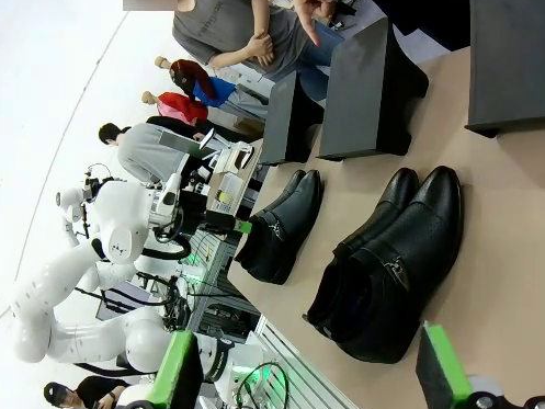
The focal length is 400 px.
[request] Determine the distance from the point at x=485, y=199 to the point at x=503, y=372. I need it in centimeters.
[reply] 21.3 centimeters
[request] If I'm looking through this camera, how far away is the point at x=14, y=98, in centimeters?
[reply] 297.7 centimeters
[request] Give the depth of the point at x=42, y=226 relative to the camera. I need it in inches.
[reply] 125.3 inches
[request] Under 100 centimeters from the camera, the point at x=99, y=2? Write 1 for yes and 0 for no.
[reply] 0
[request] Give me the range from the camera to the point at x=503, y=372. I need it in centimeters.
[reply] 32.2 centimeters
